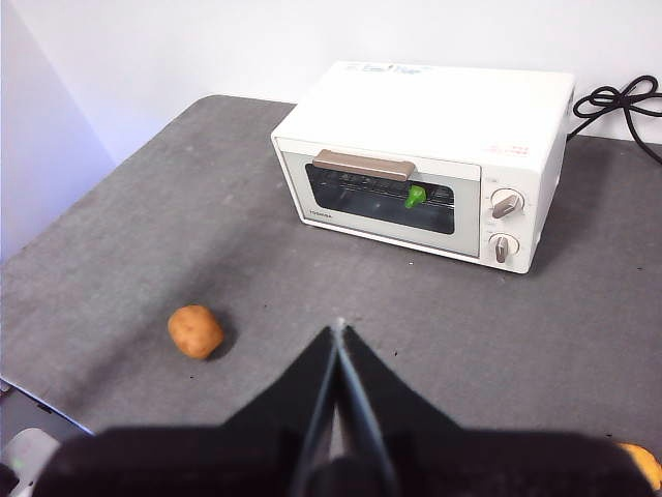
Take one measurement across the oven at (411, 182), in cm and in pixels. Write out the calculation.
Actual size: about 26.5 cm
Opposite edges: (401, 245), (430, 67)
Apparent size = sqrt((430 - 401)^2 + (245 - 67)^2) = 180 px
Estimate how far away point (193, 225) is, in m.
0.86
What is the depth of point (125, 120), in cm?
149.5
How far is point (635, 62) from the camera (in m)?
0.72
